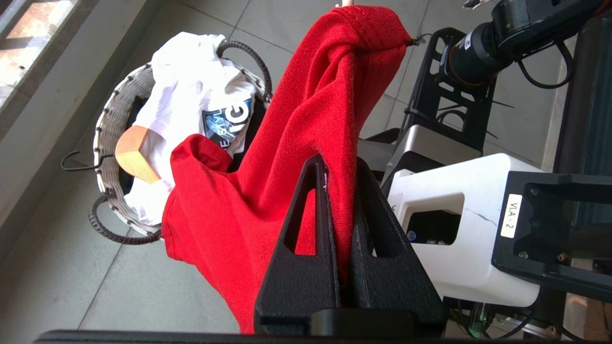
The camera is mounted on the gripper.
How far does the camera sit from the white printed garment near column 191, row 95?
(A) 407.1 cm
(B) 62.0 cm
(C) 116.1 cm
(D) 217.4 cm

(B)

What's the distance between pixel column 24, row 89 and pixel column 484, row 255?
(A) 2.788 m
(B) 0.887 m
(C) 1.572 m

(B)

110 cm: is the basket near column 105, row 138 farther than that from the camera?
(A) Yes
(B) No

(B)

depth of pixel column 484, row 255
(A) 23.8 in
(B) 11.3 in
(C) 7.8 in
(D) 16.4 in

(B)

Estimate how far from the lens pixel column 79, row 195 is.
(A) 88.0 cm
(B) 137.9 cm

(A)

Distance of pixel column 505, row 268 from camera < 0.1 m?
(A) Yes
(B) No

(B)

